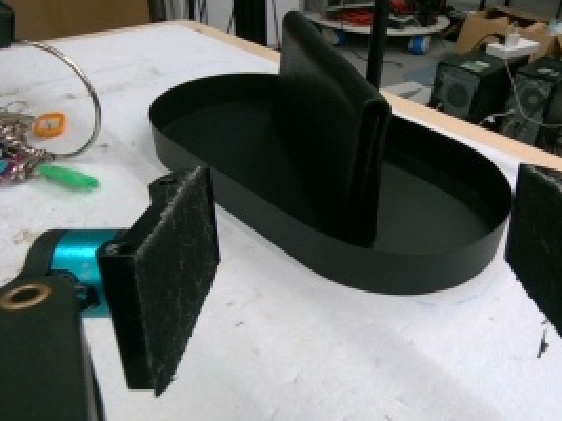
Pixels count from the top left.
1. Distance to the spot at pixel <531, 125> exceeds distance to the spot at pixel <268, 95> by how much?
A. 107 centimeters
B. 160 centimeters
A. 107 centimeters
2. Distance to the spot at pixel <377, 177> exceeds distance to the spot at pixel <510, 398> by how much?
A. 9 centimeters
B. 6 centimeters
B. 6 centimeters
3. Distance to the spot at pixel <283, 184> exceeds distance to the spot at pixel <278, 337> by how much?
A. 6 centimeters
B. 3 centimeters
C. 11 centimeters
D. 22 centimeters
C. 11 centimeters
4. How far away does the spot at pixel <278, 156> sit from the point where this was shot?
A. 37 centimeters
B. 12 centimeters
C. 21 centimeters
A. 37 centimeters
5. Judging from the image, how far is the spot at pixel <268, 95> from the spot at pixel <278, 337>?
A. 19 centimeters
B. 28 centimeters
B. 28 centimeters
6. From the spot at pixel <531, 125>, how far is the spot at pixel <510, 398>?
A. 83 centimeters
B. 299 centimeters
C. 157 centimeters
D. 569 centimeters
C. 157 centimeters
